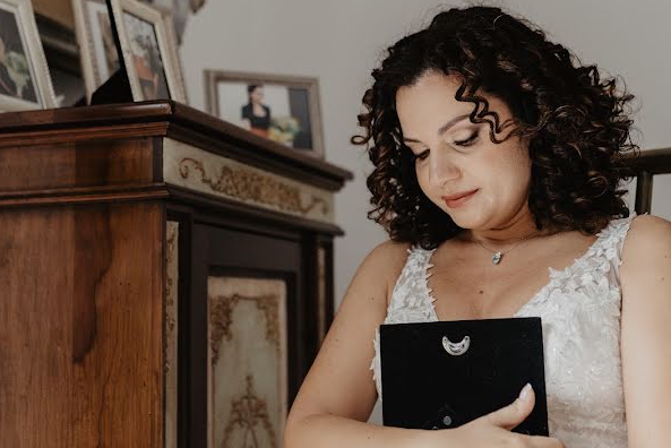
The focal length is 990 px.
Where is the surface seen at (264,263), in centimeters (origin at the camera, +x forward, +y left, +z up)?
(183, 13, -7)

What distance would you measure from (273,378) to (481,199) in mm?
761

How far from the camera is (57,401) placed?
1.43 metres

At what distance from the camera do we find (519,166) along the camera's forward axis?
1272mm

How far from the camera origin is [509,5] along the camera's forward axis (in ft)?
9.18

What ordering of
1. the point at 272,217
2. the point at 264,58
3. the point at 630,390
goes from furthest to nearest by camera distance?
the point at 264,58 → the point at 272,217 → the point at 630,390

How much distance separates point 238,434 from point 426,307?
571mm

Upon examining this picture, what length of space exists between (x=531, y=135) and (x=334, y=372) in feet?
1.32

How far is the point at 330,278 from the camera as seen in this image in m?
2.13

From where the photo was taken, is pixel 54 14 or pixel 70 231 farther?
pixel 54 14

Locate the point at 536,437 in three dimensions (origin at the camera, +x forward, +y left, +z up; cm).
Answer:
(104, -21, -22)

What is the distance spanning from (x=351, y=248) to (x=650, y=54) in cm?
99

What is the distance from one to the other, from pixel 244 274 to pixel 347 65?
136 cm

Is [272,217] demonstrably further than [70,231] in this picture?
Yes

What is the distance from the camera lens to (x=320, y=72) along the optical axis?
2.99m

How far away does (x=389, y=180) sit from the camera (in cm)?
143

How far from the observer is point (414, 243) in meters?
1.44

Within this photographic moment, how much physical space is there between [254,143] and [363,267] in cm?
41

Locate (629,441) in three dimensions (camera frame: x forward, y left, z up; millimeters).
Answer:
(1094, -324, -240)

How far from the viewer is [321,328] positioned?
2.05 metres

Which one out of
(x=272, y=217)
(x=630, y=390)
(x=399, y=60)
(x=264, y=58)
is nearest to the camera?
(x=630, y=390)

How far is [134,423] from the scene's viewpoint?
1396 millimetres
